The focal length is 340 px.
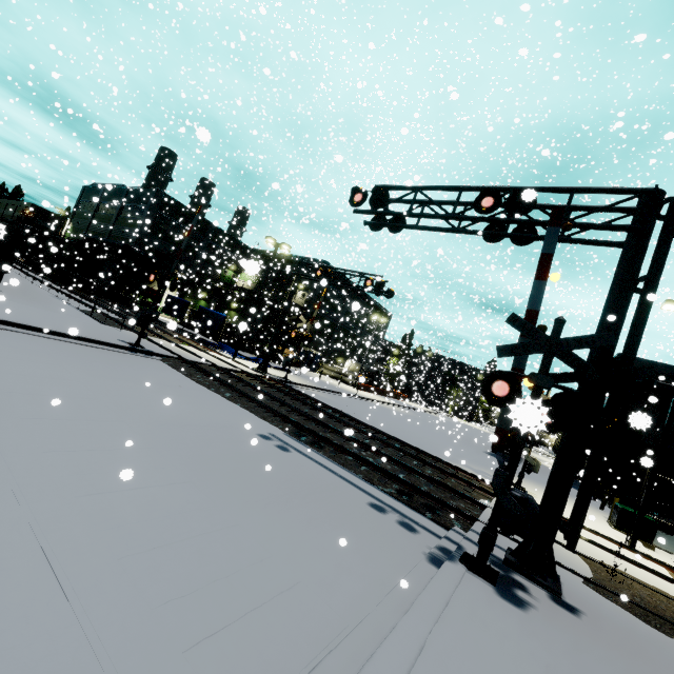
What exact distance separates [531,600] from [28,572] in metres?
7.42

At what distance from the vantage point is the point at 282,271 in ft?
165

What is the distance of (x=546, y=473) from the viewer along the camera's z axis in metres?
28.0

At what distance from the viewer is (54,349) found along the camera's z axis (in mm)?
11672

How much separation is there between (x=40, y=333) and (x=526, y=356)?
641 inches

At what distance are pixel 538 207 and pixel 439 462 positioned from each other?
40.0ft

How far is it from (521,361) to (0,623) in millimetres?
8003

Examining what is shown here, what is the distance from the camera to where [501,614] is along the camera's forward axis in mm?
5219

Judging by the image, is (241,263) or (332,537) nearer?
(241,263)

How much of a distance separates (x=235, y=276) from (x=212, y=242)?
6.56 metres

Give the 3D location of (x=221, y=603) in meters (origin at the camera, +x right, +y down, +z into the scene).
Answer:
(-1.32, 3.04, 3.84)

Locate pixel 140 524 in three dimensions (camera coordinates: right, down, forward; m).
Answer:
(-2.69, 2.58, 4.62)

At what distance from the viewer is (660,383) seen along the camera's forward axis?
23.3 m

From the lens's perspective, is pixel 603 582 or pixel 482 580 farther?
pixel 603 582

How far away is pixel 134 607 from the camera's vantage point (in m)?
3.43

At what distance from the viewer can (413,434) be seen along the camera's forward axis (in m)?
23.8

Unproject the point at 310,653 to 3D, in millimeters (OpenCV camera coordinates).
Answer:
(-289, 3406, 3627)

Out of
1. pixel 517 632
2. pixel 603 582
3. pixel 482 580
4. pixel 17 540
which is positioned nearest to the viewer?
pixel 17 540

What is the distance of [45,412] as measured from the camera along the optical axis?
6.88 meters

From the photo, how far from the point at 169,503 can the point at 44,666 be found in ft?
8.86

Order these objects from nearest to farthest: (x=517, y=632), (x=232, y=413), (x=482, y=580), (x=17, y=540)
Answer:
1. (x=17, y=540)
2. (x=517, y=632)
3. (x=482, y=580)
4. (x=232, y=413)

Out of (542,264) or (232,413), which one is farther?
(232,413)

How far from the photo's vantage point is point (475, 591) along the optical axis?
5.60 m
